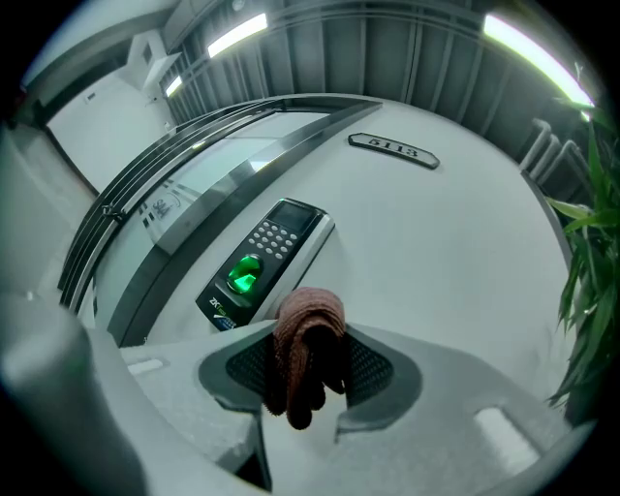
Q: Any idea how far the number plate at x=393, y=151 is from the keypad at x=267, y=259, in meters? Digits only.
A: 0.407
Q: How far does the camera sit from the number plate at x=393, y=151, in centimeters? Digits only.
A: 31.5
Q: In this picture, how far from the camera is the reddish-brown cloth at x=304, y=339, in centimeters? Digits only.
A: 7.1
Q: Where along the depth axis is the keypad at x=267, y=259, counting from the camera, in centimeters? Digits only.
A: 15.0
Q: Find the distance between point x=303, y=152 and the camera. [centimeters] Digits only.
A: 31.9
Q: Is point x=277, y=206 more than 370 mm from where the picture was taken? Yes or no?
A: no
